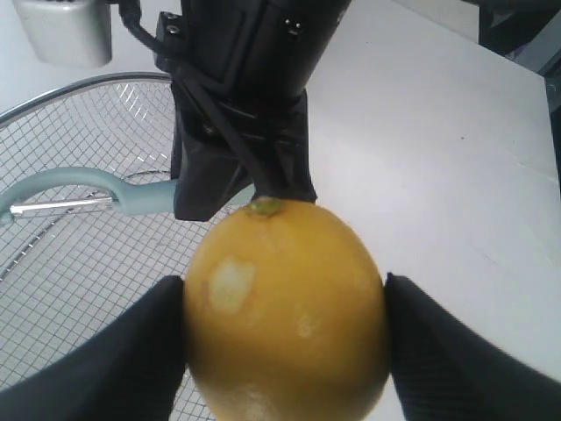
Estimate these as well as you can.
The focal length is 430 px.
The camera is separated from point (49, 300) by 10.6 in.
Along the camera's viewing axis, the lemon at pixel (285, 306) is 3.6 in out.
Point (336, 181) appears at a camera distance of 16.2 in.
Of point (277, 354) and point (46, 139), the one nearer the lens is point (277, 354).
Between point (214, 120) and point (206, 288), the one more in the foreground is point (206, 288).
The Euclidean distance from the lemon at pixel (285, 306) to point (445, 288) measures 12.6 in.
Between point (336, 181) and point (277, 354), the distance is 13.0 in.
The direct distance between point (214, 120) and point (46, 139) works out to 7.4 in.
